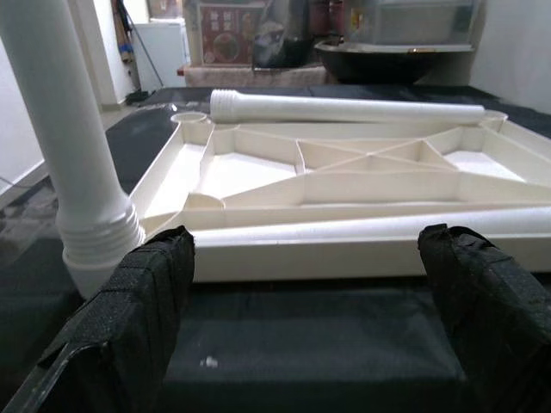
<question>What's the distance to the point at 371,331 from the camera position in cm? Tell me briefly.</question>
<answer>The point at 371,331 is at a depth of 21.5 centimeters.</answer>
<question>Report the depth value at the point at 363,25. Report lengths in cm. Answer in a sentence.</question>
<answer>The range from the camera to the point at 363,25 is 93.0 centimeters.</answer>
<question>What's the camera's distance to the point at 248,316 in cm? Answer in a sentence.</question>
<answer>From where the picture was taken, the point at 248,316 is about 22.4 centimeters away.</answer>
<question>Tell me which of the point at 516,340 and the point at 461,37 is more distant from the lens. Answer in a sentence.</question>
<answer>Checking the point at 516,340 against the point at 461,37, the farther from the camera turns out to be the point at 461,37.</answer>
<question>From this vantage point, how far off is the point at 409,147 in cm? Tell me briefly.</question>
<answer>The point at 409,147 sits 42.1 centimeters from the camera.</answer>
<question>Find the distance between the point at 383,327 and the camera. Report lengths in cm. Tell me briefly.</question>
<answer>The point at 383,327 is at a depth of 21.7 centimeters.</answer>
